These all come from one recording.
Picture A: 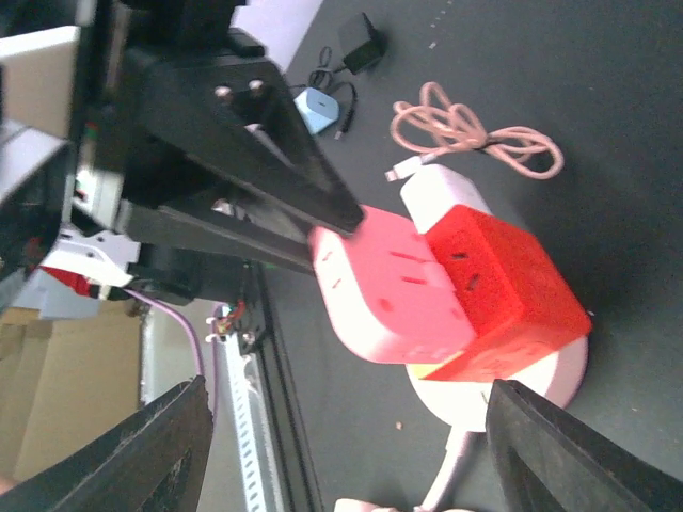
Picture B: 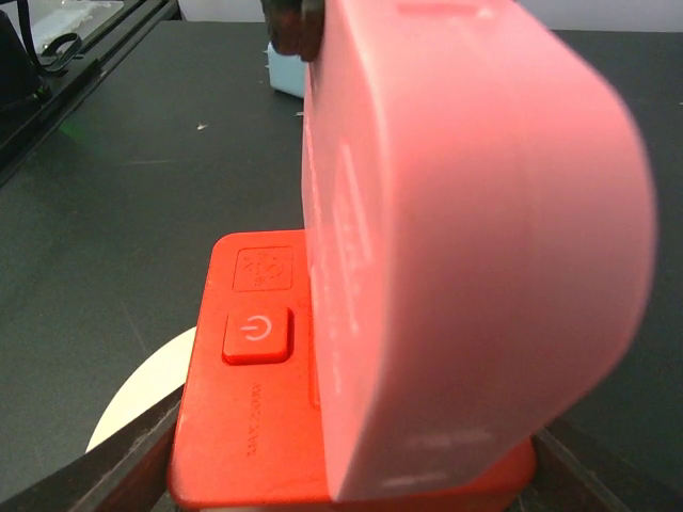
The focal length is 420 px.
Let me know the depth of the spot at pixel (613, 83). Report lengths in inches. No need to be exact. ~15 inches
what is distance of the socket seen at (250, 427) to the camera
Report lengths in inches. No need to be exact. ~3 inches
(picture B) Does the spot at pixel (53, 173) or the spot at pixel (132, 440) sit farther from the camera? the spot at pixel (53, 173)
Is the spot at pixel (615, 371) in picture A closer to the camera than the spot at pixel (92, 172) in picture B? yes
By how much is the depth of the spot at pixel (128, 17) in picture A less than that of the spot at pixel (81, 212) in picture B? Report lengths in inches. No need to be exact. 5 inches
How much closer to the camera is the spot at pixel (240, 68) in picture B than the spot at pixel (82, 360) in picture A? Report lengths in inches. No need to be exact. 105 inches
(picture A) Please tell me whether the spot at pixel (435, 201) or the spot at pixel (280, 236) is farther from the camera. the spot at pixel (435, 201)
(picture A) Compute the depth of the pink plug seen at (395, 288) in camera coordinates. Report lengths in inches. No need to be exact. ~6 inches
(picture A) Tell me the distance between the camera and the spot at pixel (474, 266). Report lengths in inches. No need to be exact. ~7 inches
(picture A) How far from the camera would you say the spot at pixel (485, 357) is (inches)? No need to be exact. ~7 inches
